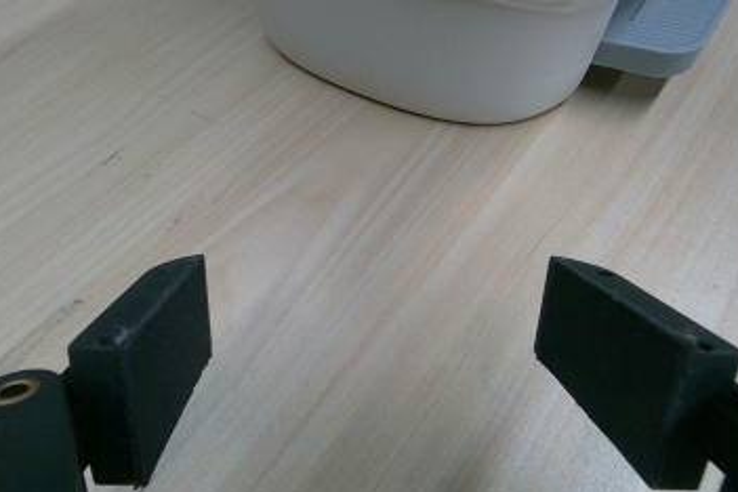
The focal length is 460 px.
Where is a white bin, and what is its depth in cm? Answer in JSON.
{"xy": [446, 51], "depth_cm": 17.3}
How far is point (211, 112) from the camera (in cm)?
22.7
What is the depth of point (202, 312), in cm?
9.6
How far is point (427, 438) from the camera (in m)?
0.132
